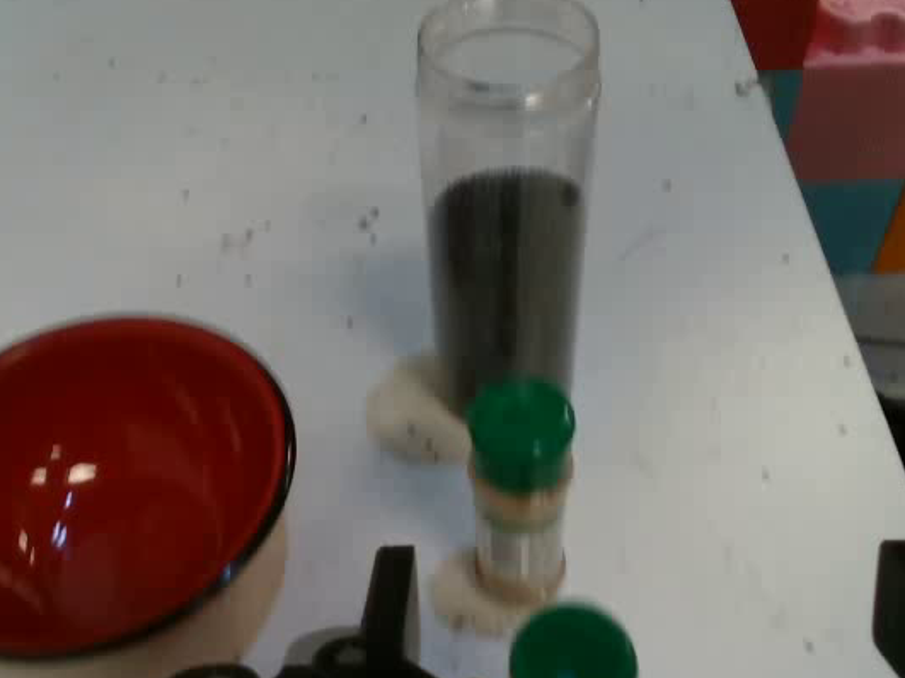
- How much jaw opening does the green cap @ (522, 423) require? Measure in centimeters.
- ~3.5 cm
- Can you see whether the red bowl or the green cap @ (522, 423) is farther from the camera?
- the red bowl
